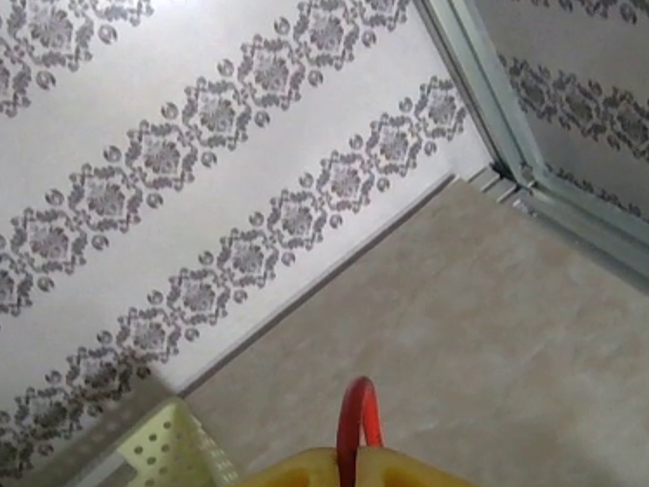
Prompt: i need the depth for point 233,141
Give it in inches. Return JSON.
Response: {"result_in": 23.8}

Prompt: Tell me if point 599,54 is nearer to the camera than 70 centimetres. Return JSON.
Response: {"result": true}

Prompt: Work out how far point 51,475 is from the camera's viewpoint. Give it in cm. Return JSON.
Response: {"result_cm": 68.1}

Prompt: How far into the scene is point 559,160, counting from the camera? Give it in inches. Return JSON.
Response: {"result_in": 25.9}

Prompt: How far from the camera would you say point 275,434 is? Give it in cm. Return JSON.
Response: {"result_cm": 58.1}

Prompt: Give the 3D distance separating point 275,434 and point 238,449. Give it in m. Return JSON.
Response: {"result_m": 0.037}

